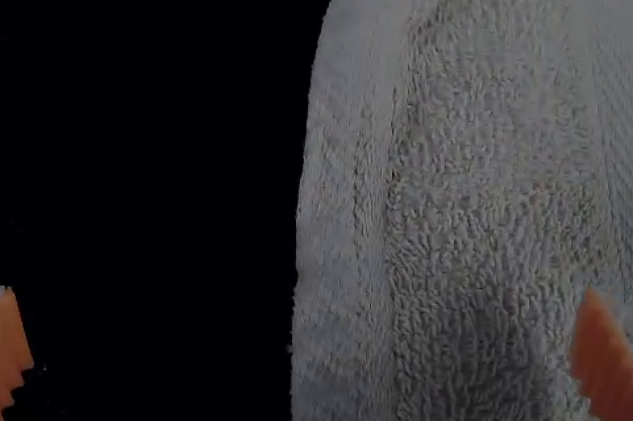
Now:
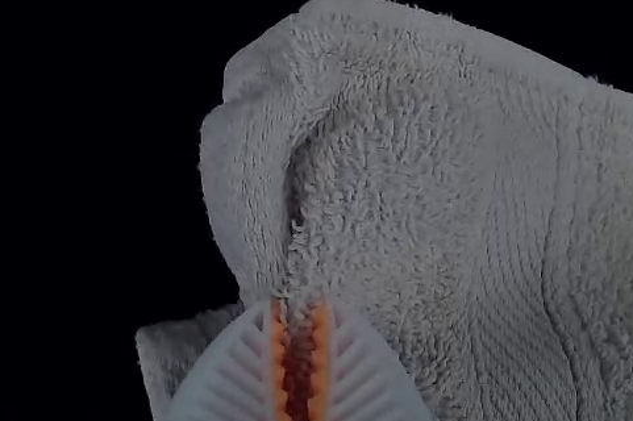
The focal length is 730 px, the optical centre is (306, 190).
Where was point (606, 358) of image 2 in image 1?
out of view
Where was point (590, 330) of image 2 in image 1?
out of view
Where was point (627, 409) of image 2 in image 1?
out of view
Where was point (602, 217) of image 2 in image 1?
out of view
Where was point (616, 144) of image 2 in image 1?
out of view
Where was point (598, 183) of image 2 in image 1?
out of view
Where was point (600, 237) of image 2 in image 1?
out of view
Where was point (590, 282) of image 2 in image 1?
out of view
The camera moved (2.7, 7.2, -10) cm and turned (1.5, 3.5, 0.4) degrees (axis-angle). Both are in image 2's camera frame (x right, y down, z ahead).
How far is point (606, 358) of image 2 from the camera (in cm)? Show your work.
Match in image 1: out of view, so can't triangulate
Estimated depth ≈ 15.6 cm
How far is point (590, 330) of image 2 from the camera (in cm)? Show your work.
Match in image 1: out of view, so can't triangulate
Estimated depth ≈ 15.7 cm
